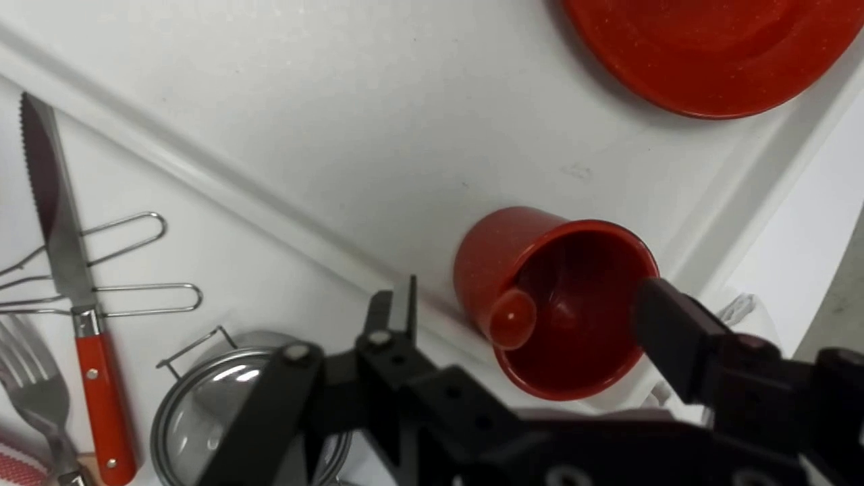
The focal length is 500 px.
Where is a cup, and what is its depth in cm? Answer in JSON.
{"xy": [550, 271], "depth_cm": 30.3}
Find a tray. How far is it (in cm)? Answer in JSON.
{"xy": [358, 122], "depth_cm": 26.6}
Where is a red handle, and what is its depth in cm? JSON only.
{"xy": [106, 407], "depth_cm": 25.2}
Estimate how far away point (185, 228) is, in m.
0.255
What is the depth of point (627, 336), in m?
0.247
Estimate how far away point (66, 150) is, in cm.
23.5
